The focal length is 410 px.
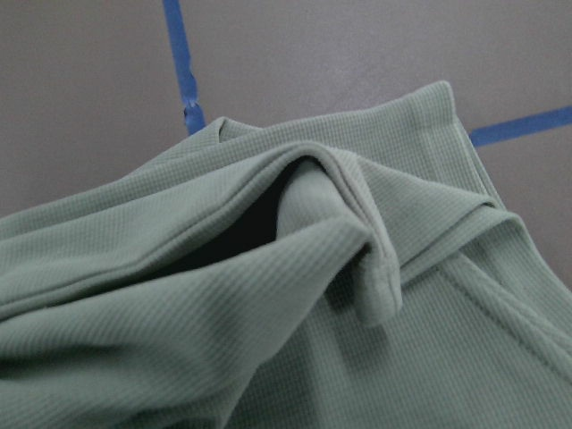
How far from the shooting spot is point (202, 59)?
0.237 m

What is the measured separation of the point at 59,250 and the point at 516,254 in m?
0.203

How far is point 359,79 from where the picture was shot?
8.85 inches

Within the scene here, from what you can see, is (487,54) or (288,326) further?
(487,54)

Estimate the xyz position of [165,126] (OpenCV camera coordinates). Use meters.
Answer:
(-0.065, -0.046, 0.221)

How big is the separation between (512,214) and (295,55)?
0.461 feet

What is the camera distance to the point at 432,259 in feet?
0.586

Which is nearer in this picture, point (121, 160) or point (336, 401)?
point (336, 401)

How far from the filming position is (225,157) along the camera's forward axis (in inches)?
7.87

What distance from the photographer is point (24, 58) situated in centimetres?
24.7

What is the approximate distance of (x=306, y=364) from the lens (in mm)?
168

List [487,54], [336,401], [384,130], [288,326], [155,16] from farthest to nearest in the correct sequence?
1. [155,16]
2. [487,54]
3. [384,130]
4. [336,401]
5. [288,326]

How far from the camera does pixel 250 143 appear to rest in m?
0.202

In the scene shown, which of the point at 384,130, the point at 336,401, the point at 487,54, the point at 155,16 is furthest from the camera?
the point at 155,16

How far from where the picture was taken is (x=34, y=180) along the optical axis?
0.214 m

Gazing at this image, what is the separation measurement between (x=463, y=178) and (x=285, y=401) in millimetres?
129

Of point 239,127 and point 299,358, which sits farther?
point 239,127

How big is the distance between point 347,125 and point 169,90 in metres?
0.102

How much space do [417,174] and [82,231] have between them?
158 millimetres

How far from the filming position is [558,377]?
161mm

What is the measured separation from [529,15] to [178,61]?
0.204m

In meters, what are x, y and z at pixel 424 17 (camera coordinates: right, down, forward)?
(0.080, -0.114, 0.241)

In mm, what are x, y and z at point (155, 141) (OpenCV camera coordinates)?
(-69, -38, 218)
